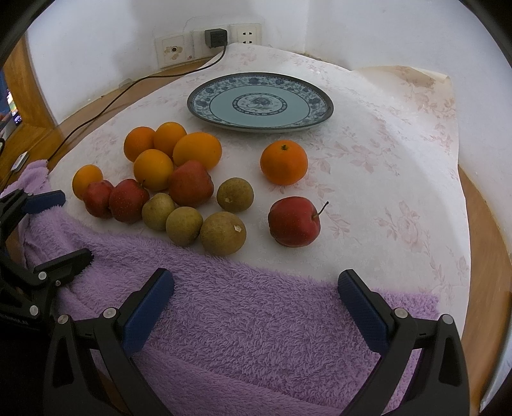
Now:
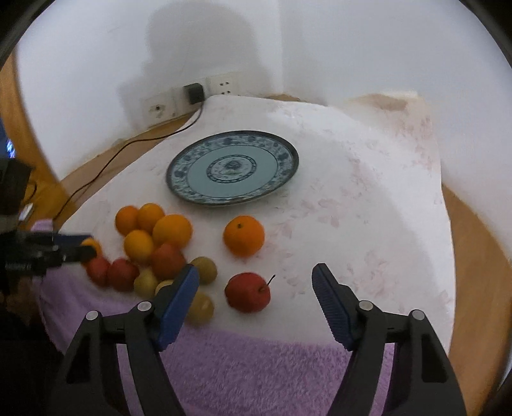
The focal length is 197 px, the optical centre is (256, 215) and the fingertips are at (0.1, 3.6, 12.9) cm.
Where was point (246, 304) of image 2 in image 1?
[297, 232]
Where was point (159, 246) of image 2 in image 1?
[182, 164]
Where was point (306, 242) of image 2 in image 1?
[344, 180]
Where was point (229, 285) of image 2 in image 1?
[274, 210]
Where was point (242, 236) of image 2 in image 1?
[285, 159]
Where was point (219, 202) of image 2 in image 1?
[250, 129]
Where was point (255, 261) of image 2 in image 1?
[293, 192]
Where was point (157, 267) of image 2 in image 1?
[177, 187]
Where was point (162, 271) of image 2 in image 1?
[182, 191]
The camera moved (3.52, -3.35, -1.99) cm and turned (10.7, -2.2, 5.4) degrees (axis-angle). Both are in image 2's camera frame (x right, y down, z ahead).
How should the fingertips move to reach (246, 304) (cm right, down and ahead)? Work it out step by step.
In image 1: (297, 232)
Lens distortion: small
With the camera's turn undone = (297, 232) rotated by (-10.7, 2.2, -5.4) degrees = (310, 266)
Parallax in x = 310 - 246 = 64 px
Pixels from centre = 310 - 256 = 54 px
Depth = (focal length × move right - pixels from centre × move ahead) / parallax = (197 × 3.52 - 54 × (-1.99)) / 64 = (693.44 - (-107.46)) / 64 = 800.9 / 64 = 12.5 cm
Right of the camera ≈ -0.7 cm
Down from the camera ≈ 6.1 cm
Offset = (right, down, depth) - fingertips = (-0.7, 6.1, 12.5) - (0.1, 3.6, 12.9) = (-0.8, 2.5, -0.4) cm
Between the fingers? no
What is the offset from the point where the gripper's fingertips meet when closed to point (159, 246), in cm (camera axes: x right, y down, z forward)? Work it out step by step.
In image 1: (182, 164)
Lens distortion: too large to triangulate
Depth ≈ 16.7 cm
Right of the camera ≈ -9.1 cm
Down from the camera ≈ 2.9 cm
Offset = (right, down, depth) - fingertips = (-9.1, 2.9, 16.7) - (0.1, 3.6, 12.9) = (-9.2, -0.7, 3.8) cm
Between the fingers? no
